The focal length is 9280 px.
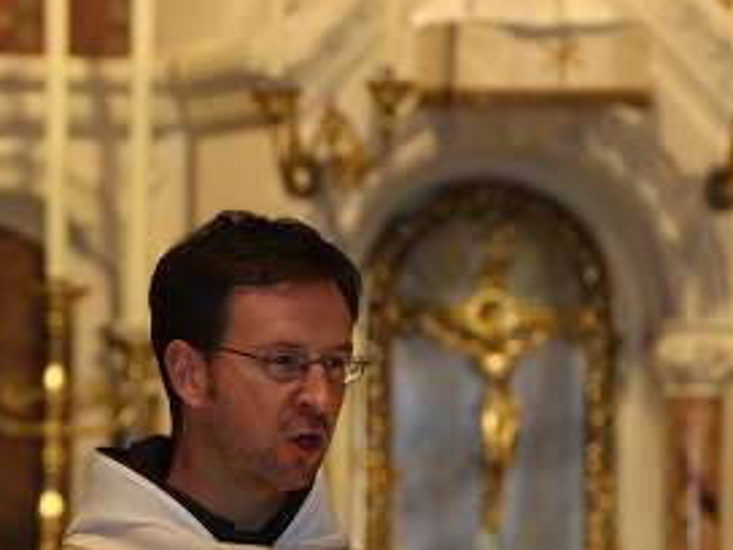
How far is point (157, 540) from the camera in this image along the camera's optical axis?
10739mm

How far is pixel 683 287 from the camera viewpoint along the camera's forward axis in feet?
60.5

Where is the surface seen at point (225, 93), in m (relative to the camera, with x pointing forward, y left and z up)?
(18.52, 0.28, 0.36)

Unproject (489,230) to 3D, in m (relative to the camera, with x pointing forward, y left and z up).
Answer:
(18.64, -0.25, 0.09)

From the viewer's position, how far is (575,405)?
18.7 metres

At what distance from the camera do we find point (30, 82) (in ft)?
61.9

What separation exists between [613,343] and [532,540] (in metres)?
0.43

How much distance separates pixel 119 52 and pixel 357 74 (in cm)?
229

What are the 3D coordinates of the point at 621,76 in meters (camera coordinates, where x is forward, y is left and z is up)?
(17.86, -0.49, 0.38)

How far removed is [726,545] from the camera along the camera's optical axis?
18582mm

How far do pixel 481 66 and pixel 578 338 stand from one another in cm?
102

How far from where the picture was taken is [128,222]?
1779 centimetres

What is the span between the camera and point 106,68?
19010 millimetres

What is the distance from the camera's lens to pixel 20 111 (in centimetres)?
1891

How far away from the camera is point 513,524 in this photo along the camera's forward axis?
61.4 feet

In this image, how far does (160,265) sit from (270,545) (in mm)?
360

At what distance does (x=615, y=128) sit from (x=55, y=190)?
1301mm

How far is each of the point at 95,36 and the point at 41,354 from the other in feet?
4.52
